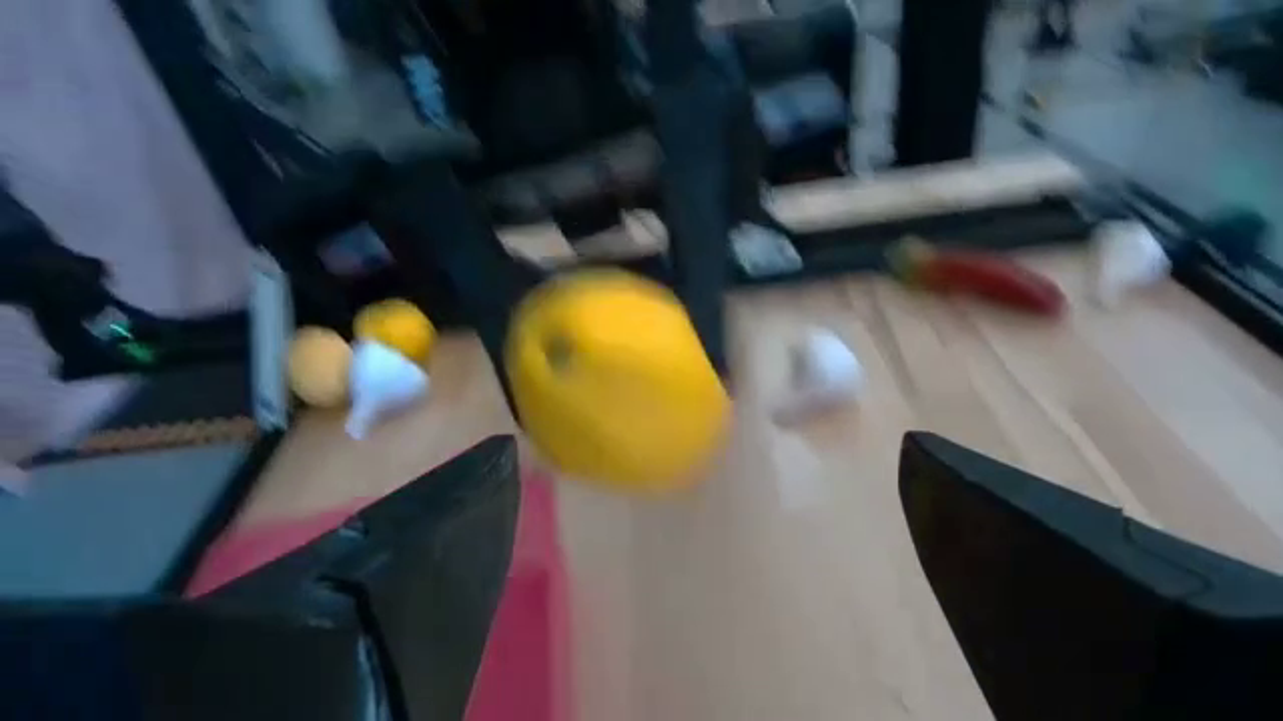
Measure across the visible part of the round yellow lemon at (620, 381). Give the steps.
Actual size ~ 4.2 cm
Endpoints: (525, 429), (699, 342)
Size in the image = sqrt((699 - 525)**2 + (429 - 342)**2) = 195 px
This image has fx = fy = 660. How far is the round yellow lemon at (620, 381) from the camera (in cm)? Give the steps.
Distance from the camera = focal length * actual size / size in the image = 660 * 4.2 / 195 = 14.2 cm
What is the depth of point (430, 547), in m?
0.075
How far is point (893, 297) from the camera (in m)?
0.545
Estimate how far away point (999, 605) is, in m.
0.080
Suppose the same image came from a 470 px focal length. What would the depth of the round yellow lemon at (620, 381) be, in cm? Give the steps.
Distance from the camera = focal length * actual size / size in the image = 470 * 4.2 / 195 = 10.1 cm
